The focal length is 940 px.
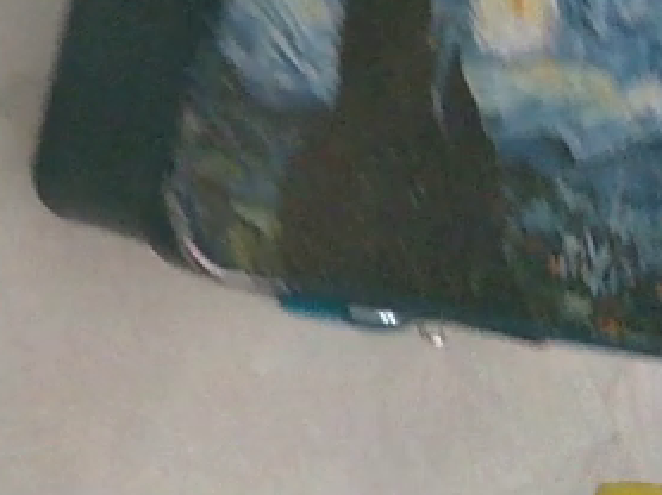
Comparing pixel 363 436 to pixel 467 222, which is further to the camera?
pixel 363 436

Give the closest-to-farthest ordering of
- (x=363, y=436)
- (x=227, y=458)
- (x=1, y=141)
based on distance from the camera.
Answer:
1. (x=1, y=141)
2. (x=227, y=458)
3. (x=363, y=436)

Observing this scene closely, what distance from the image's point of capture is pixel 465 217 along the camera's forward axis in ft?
0.575

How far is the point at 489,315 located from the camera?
0.598ft

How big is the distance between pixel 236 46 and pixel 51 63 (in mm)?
75

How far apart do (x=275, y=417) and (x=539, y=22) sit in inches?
4.84

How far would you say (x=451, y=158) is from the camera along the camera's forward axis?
0.172m

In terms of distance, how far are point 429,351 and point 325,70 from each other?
141mm

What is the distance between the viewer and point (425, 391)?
0.280 m

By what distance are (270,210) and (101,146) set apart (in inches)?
1.47

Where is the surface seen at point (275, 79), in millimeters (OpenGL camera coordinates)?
(-9, 27, -148)

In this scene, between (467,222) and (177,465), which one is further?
(177,465)

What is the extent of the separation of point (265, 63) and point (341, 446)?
14.5cm

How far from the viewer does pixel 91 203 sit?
17.2 cm

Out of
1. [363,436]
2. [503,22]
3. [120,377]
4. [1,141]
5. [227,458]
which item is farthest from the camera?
[363,436]

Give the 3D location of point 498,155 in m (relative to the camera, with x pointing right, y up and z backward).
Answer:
(0.031, 0.017, -0.178)

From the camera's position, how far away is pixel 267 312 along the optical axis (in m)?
0.243

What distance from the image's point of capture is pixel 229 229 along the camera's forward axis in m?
0.146

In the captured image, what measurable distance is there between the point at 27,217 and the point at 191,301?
4.7 cm

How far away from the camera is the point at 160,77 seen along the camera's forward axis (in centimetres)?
14.9

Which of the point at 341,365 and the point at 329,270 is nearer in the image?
the point at 329,270

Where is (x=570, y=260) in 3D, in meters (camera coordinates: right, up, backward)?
(0.047, -0.002, -0.194)

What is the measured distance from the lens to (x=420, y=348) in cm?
27.6
